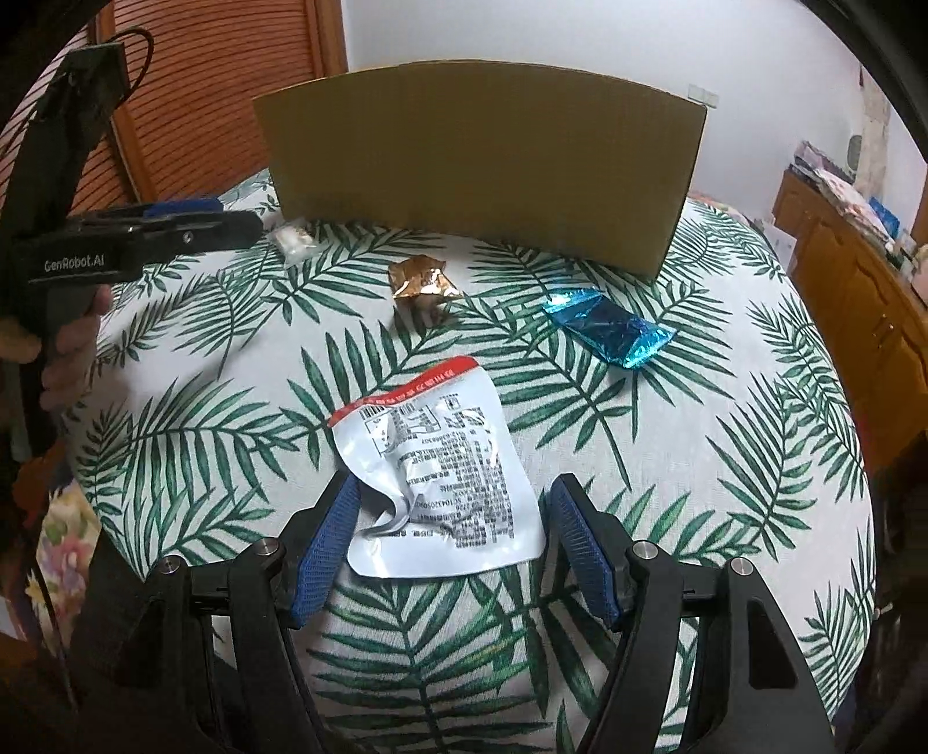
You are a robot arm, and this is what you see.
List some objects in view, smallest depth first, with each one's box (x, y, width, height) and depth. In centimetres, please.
- white plastic pouch: [329, 356, 215, 222]; 11.3 cm
- blue foil wrapper: [542, 288, 134, 81]; 15.4 cm
- cardboard box: [255, 60, 451, 217]; 16.2 cm
- gold foil wrapper: [388, 255, 75, 53]; 17.3 cm
- clear plastic wrapper: [268, 219, 53, 49]; 22.3 cm

